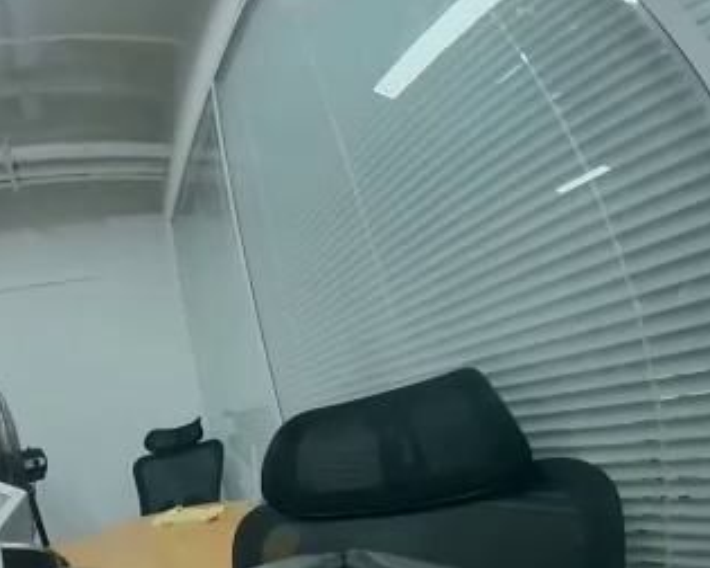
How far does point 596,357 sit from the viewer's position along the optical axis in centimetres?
34.7

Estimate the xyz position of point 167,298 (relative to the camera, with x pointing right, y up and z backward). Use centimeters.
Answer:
(-122.0, -5.0, -209.3)

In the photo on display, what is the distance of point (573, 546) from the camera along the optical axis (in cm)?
24.2

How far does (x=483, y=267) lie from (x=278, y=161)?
2.220 feet

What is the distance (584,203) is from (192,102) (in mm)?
1852

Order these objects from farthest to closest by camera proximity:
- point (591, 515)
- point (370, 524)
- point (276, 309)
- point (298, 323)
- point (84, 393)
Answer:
point (84, 393) > point (276, 309) > point (298, 323) > point (370, 524) > point (591, 515)

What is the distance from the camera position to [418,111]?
565mm

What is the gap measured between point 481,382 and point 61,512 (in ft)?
7.563

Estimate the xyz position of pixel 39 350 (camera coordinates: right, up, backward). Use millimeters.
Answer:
(-1903, -276, -1597)

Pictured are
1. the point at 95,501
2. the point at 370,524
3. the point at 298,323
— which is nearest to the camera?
the point at 370,524

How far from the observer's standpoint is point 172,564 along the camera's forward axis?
500mm

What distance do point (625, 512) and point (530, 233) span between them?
370 millimetres

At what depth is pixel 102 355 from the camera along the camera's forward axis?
5.803 ft

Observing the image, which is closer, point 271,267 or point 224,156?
point 271,267

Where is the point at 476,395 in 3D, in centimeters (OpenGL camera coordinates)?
(14.5, -12.6, -37.2)

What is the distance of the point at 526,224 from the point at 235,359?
1175 mm

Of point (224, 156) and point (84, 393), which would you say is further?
point (84, 393)

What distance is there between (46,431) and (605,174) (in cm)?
249.6

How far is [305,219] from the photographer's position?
833 mm

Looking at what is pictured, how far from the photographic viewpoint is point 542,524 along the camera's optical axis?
27.0 centimetres

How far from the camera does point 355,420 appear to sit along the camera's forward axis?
450 millimetres

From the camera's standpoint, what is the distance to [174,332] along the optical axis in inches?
79.44

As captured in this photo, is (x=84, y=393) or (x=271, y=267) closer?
(x=271, y=267)
